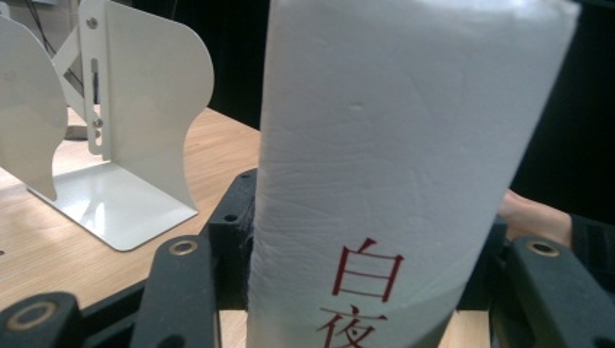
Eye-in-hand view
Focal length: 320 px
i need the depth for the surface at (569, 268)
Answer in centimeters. 6.3 cm
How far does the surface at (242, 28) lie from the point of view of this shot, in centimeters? 136.9 cm
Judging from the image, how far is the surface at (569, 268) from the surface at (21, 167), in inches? 13.8 in
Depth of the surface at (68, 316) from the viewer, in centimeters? 5.3 cm
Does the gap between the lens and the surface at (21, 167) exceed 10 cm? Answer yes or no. yes
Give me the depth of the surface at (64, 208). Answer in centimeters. 27.9 cm
